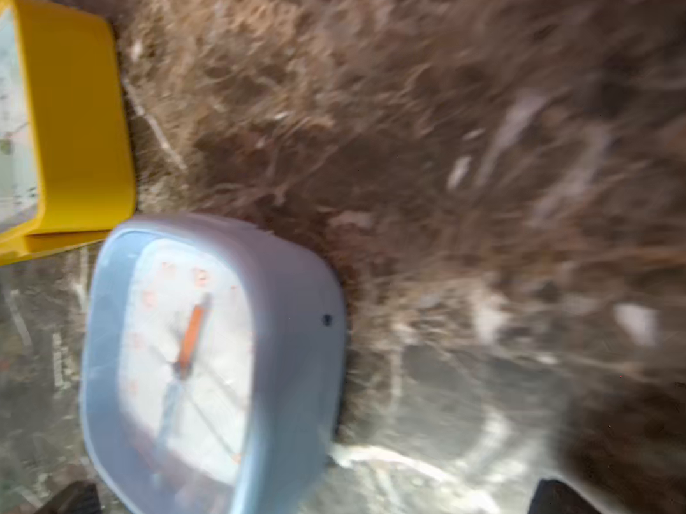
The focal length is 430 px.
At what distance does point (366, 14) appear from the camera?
12.4 centimetres

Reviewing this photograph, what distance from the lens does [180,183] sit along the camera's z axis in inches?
7.17

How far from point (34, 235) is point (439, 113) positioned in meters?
0.190

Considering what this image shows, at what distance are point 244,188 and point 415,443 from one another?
0.332 ft

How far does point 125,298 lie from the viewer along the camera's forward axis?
15.8cm

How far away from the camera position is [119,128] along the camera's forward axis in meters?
0.195

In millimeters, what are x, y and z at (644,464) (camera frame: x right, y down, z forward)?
(65, 42, 99)

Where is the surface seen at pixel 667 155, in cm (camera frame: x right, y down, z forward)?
(6.5, -1.9, 9.1)

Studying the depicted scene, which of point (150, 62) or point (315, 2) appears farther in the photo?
point (150, 62)

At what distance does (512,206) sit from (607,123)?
25 millimetres

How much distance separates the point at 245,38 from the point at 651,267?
13.8cm

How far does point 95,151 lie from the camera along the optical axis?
0.608 ft

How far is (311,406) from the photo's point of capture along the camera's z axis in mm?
127

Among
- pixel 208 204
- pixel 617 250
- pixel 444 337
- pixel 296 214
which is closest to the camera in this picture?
pixel 617 250

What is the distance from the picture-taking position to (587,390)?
0.340ft

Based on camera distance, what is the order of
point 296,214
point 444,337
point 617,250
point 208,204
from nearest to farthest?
1. point 617,250
2. point 444,337
3. point 296,214
4. point 208,204

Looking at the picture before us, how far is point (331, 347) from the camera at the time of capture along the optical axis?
13.2cm

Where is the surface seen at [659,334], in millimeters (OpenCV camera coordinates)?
(66, 15, 95)

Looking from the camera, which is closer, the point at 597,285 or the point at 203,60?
the point at 597,285

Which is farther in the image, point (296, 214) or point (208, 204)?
point (208, 204)

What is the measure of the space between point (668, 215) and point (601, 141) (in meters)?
0.019

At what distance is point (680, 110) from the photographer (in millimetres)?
89

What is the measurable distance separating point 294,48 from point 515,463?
132 mm
